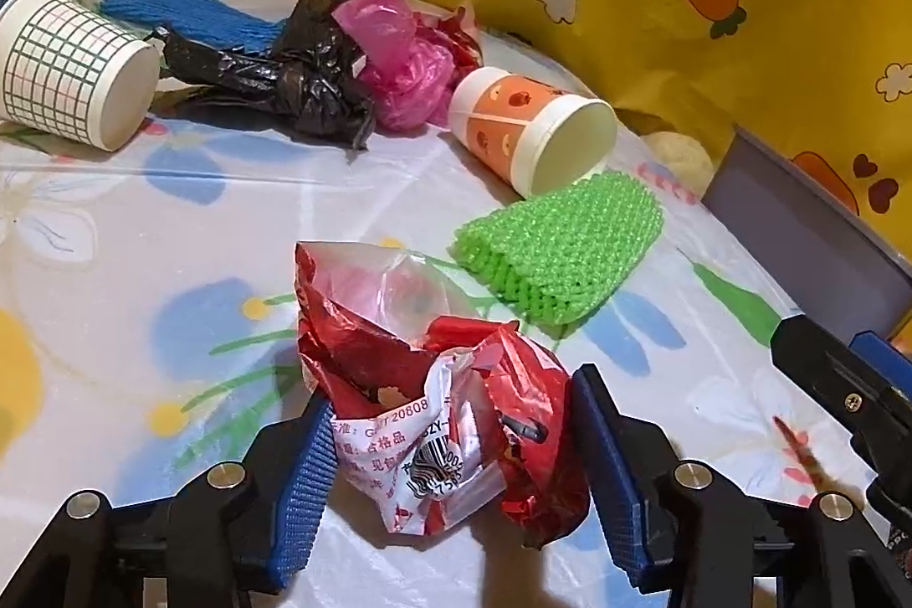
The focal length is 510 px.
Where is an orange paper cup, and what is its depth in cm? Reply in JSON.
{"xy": [543, 137], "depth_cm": 24.4}
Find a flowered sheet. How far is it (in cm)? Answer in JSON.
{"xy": [28, 319], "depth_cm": 11.4}
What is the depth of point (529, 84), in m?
0.269
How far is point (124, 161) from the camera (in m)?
0.187
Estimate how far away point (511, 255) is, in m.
0.203
